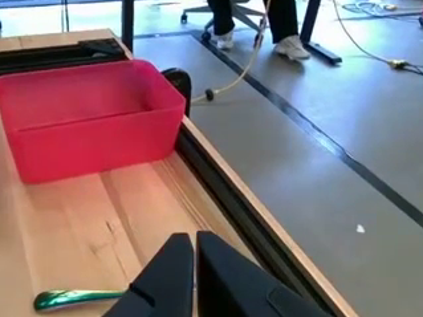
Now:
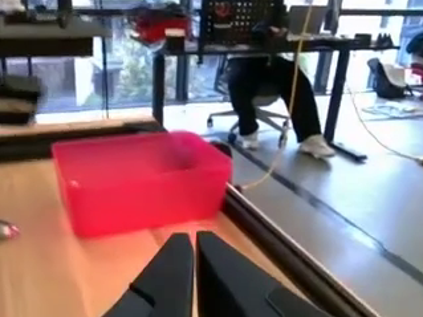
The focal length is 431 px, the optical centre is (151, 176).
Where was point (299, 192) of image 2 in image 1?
[270, 97]
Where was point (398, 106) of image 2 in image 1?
[380, 4]
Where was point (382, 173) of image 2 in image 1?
[354, 76]
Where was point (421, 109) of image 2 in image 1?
[402, 7]
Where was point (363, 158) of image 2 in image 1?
[338, 61]
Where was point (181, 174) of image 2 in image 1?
[129, 117]
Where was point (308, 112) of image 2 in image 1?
[286, 10]
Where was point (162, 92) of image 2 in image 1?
out of view
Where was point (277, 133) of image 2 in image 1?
[253, 32]
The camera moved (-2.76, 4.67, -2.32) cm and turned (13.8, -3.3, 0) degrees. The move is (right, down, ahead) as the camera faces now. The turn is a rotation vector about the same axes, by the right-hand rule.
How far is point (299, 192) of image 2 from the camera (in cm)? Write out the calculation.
Same point in image 1: (270, 97)
Lens distortion: small
With the camera's turn undone = (270, 97) rotated by (-13.8, 3.3, 0) degrees = (295, 201)
Parallax in y = 201 - 192 = 9 px, too small to triangulate
Depth by eye ≈ 248.0 cm
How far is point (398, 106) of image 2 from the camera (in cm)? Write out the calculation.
Same point in image 1: (380, 4)
Lens distortion: small
With the camera's turn undone = (380, 4) rotated by (-13.8, 3.3, 0) degrees = (397, 112)
Parallax in y = 112 - 106 = 6 px, too small to triangulate
Depth by eye ≈ 408.5 cm
